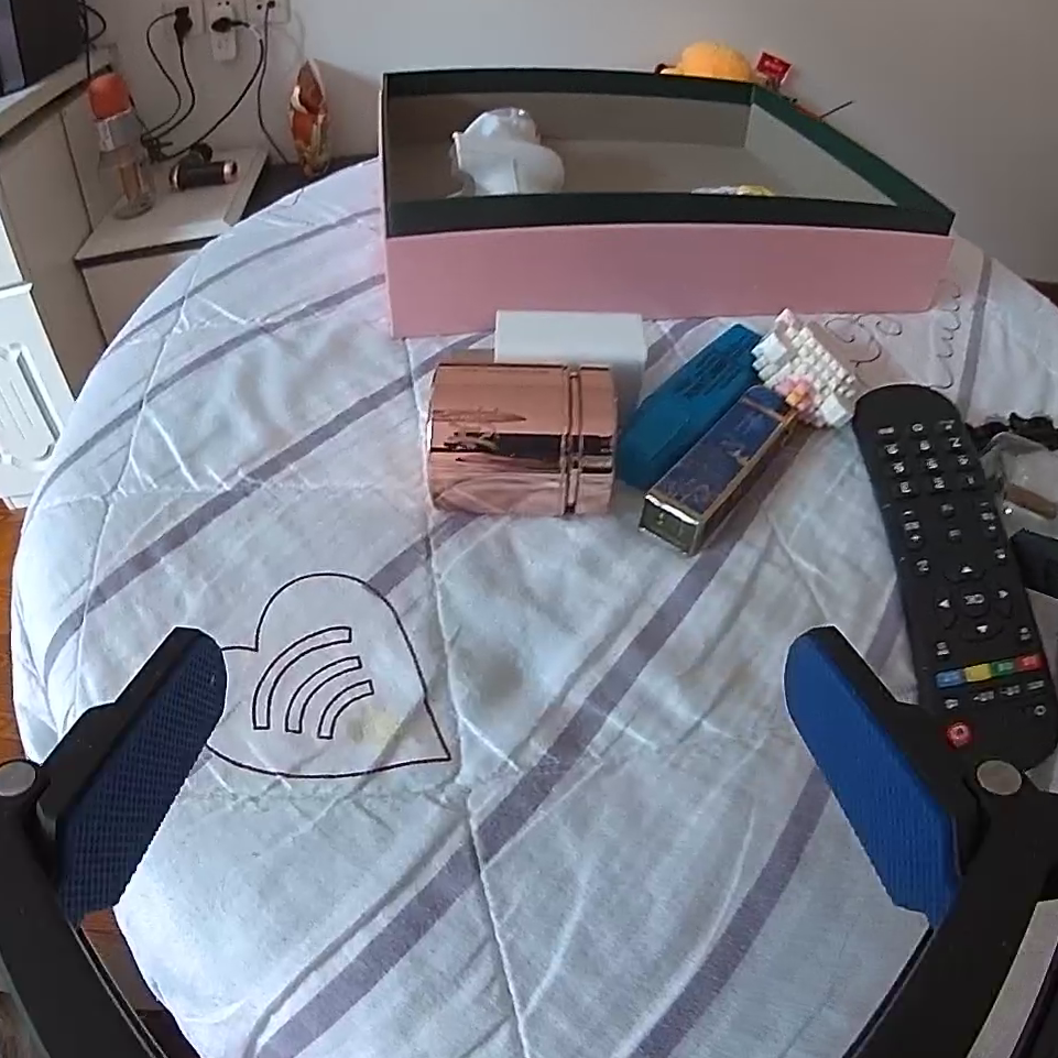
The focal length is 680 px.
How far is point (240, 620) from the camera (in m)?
0.17
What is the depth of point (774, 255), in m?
0.27
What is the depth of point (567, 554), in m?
0.19
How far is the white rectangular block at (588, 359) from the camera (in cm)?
21.5
